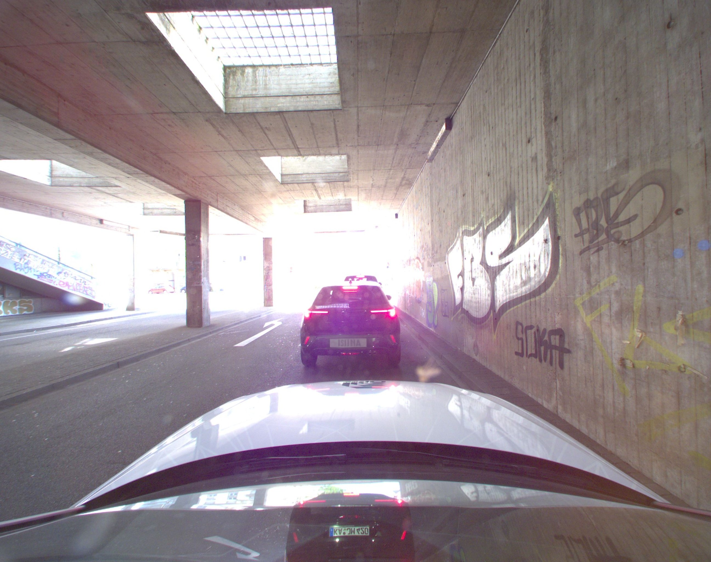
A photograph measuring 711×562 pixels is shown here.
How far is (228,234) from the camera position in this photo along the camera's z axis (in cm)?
1768

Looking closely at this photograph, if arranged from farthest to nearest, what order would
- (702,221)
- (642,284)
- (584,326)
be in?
(584,326) → (642,284) → (702,221)

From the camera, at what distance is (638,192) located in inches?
76.8

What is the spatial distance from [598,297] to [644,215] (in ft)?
2.33

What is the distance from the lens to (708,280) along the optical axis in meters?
1.57

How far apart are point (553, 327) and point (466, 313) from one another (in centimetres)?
234

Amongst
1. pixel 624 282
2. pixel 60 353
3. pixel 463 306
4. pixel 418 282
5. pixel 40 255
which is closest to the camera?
pixel 624 282

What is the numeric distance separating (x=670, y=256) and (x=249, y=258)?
51.3 m

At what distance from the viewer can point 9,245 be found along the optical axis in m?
11.4

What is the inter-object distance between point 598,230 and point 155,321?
45.8 ft

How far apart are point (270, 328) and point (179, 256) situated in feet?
163

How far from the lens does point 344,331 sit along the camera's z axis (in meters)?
4.36

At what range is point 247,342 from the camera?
6745 millimetres

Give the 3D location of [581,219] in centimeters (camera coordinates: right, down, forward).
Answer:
(203, -54, 245)

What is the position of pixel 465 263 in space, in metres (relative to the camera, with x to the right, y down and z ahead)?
(2.01, -0.29, 5.07)

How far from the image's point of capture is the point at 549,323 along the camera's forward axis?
2870 millimetres

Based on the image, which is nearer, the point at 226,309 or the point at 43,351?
the point at 43,351

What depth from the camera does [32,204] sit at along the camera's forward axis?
35.4ft

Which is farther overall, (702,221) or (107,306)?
(107,306)

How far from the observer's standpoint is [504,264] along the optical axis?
12.4 ft

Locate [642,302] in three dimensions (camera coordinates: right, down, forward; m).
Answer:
(2.06, 0.17, 1.94)

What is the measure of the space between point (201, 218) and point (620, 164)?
9799 mm

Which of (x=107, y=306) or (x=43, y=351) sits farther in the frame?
(x=107, y=306)
